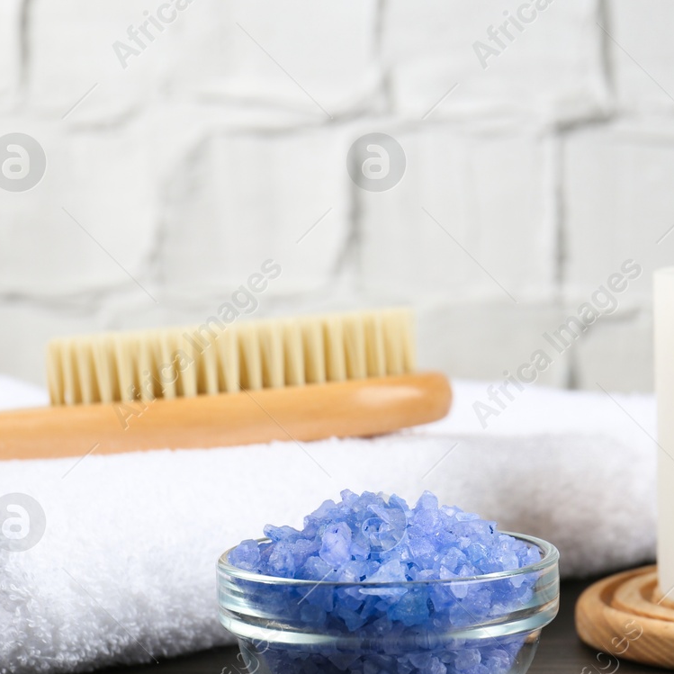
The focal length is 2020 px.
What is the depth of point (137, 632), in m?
0.512
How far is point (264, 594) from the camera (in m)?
0.461
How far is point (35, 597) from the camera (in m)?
0.492
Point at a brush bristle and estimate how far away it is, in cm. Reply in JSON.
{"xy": [229, 355], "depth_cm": 59.7}
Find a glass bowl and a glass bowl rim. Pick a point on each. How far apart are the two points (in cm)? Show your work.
Glass bowl: at (390, 643), depth ≈ 45.6 cm
Glass bowl rim: at (287, 582), depth ≈ 45.6 cm
Difference across the image ≈ 2.7 cm
Depth difference = 45.6 - 45.6 = 0.0 cm
Distance = √(difference across the image² + depth difference²) = √(2.7² + 0.0²) = 2.7 cm
